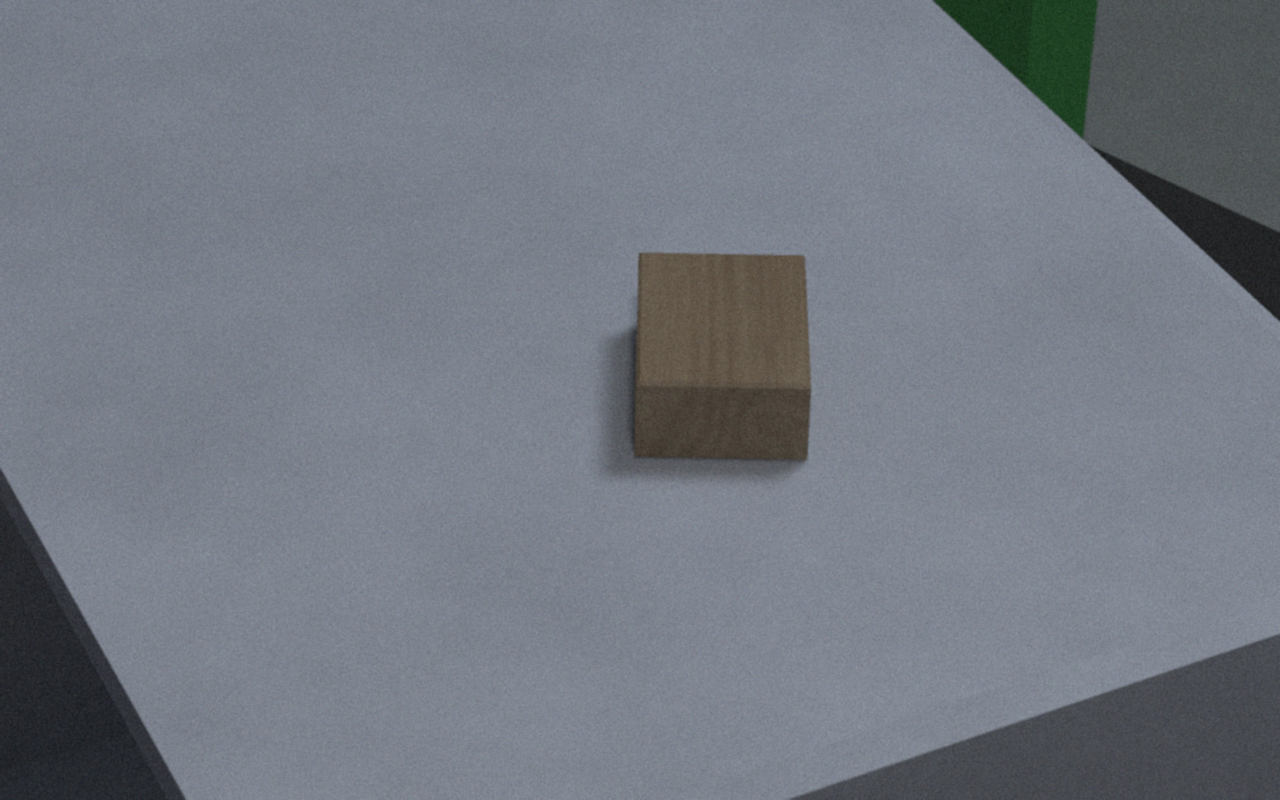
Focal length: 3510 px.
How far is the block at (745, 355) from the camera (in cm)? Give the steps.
True span ≈ 3.4 cm
Edges: (636, 354), (809, 357)
Span in pixels = √((809 − 636)² + (357 − 354)²) = 173 px
Depth = focal length × true span / span in pixels = 3510 × 3.4 / 173 = 69.0 cm
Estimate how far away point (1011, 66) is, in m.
2.081
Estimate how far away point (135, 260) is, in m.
0.737
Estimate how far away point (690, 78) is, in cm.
79.8
